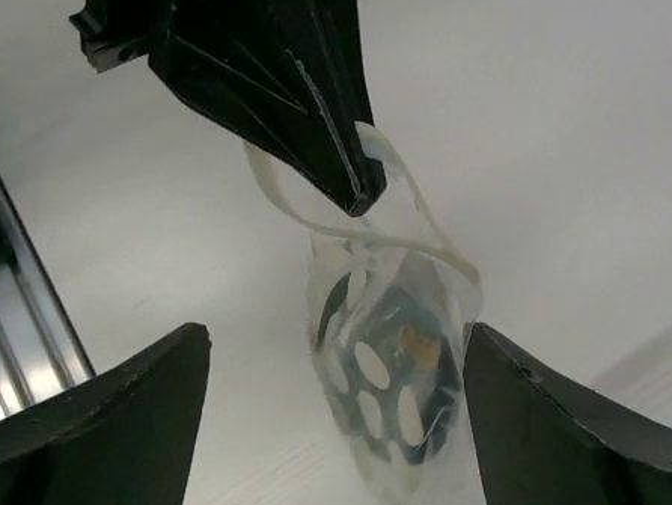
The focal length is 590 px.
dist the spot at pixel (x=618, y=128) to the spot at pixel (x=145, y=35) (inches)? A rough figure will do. 17
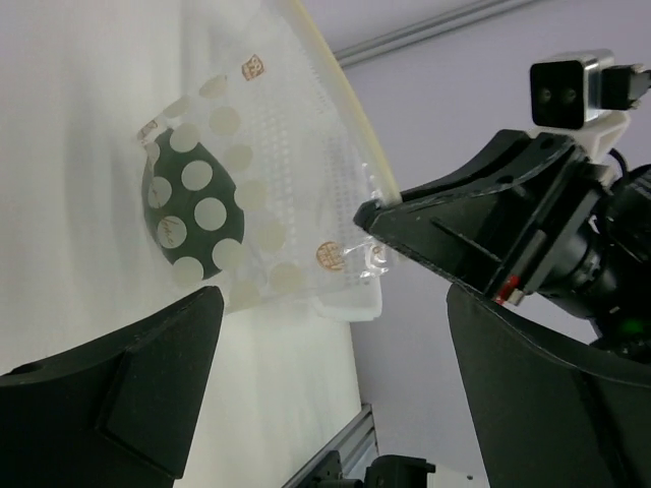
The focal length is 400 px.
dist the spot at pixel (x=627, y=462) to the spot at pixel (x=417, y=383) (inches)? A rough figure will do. 29
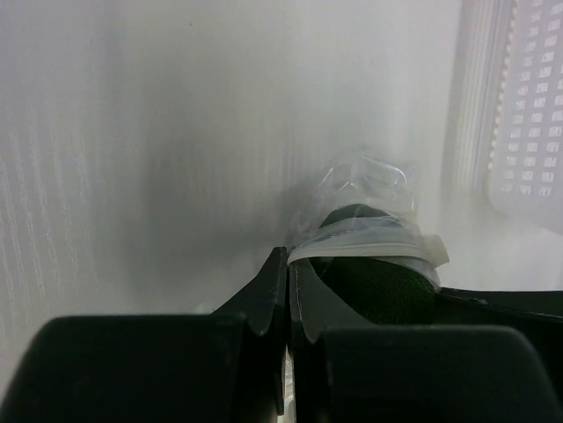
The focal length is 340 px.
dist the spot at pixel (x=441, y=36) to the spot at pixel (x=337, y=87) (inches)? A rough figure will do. 4
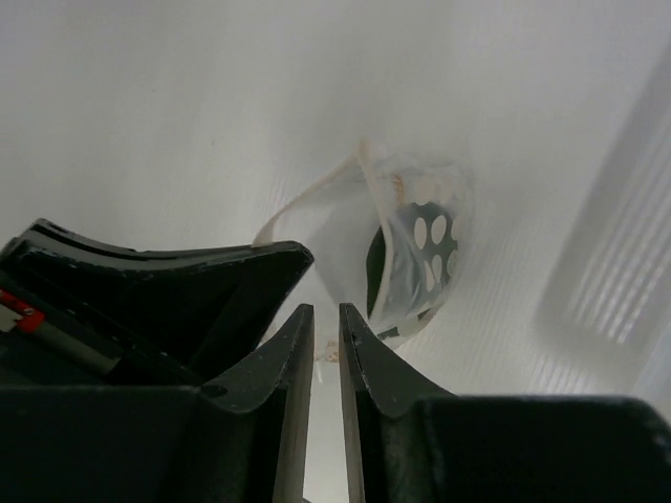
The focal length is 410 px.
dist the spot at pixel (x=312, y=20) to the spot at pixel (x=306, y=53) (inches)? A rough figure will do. 1
